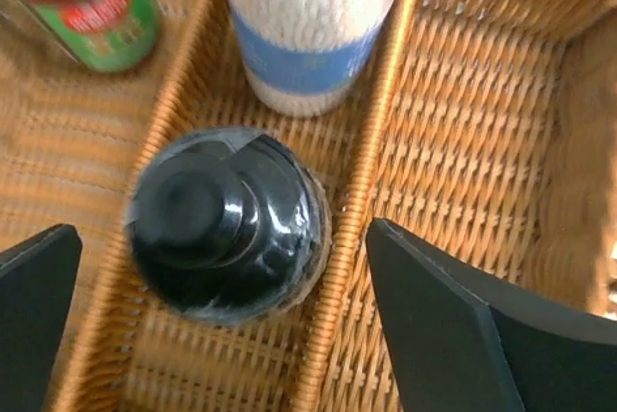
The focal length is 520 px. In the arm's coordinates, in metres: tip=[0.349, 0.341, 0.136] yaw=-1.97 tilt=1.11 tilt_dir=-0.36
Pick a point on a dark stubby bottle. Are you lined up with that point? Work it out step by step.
Dark stubby bottle: at (229, 221)
Going straight down, the gripper lands at: (221, 234)
Offset right in the image ≈ 0.006 m
Offset up in the image ≈ -0.002 m
Image right, in the arm's axes = (cos(yaw), sin(yaw)) = (cos(-1.97), sin(-1.97)) = (-0.389, -0.921)
Image up, in the arm's axes = (-sin(yaw), cos(yaw)) = (0.921, -0.389)
Move = offset right × image right + offset up × image up = 0.006 × (-0.389, -0.921) + (-0.002) × (0.921, -0.389) = (-0.004, -0.005) m
Goal = tip + move = (0.349, 0.341) + (-0.004, -0.005) = (0.345, 0.336) m
Length of the move = √((-0.004)² + (-0.005)²) = 0.006 m
Lined up (within 0.02 m)? 0.006 < 0.02, so yes
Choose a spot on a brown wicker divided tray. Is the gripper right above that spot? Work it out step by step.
Brown wicker divided tray: at (490, 131)
Going straight down, the gripper lands at: (221, 234)
Offset right in the image ≈ 0.120 m
Offset up in the image ≈ 0.057 m
Image right, in the arm's axes = (cos(yaw), sin(yaw)) = (cos(-1.97), sin(-1.97)) = (-0.389, -0.921)
Image up, in the arm's axes = (-sin(yaw), cos(yaw)) = (0.921, -0.389)
Move = offset right × image right + offset up × image up = 0.120 × (-0.389, -0.921) + 0.057 × (0.921, -0.389) = (0.006, -0.133) m
Goal = tip + move = (0.349, 0.341) + (0.006, -0.133) = (0.355, 0.208) m
Length of the move = √(0.006² + (-0.133)²) = 0.133 m
Lined up (within 0.02 m)? 0.133 ≥ 0.02, so no
